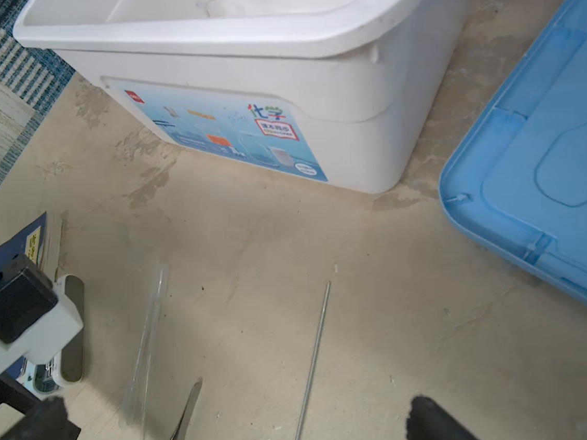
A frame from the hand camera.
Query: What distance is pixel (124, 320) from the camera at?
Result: Pixel (124, 320) is at a depth of 0.320 meters.
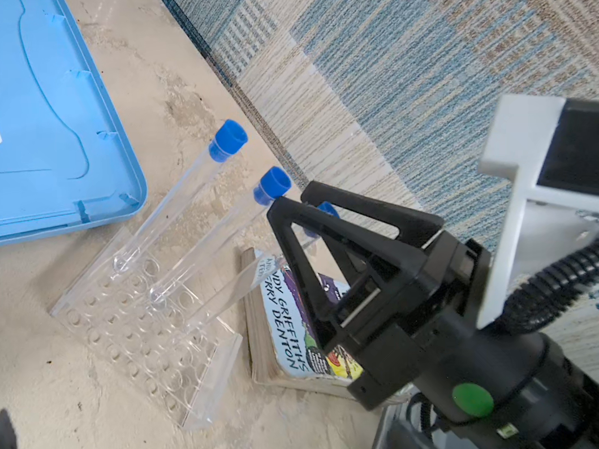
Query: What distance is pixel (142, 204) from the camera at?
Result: Pixel (142, 204) is at a depth of 0.322 meters.
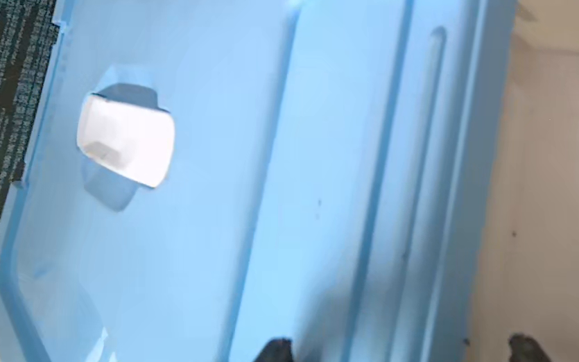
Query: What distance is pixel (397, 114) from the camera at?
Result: Pixel (397, 114) is at a depth of 0.089 meters.
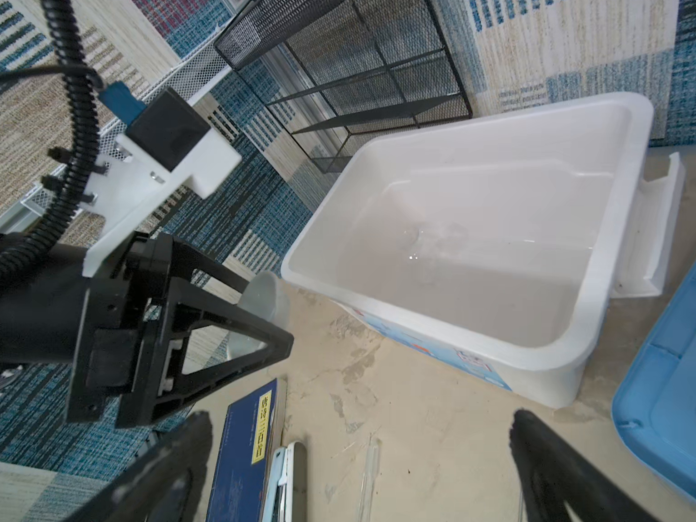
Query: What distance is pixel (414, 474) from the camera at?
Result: Pixel (414, 474) is at a depth of 0.333 meters.
